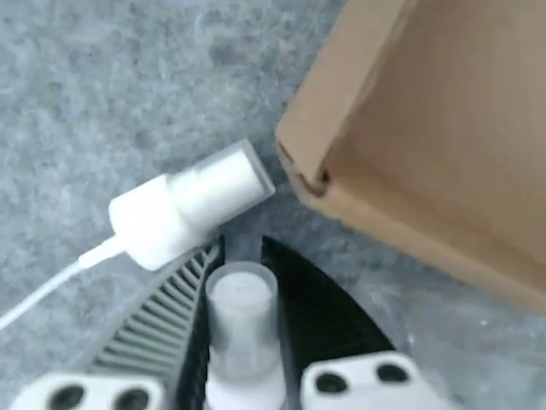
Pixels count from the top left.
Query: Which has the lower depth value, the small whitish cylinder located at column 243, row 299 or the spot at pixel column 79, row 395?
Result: the spot at pixel column 79, row 395
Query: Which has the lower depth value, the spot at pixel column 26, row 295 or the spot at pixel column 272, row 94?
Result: the spot at pixel column 272, row 94
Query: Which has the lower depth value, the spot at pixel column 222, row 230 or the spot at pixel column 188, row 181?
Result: the spot at pixel column 188, row 181
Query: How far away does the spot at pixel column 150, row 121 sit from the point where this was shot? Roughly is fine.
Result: 11 centimeters
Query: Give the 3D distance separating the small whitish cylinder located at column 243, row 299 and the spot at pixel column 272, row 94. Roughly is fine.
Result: 6 centimeters
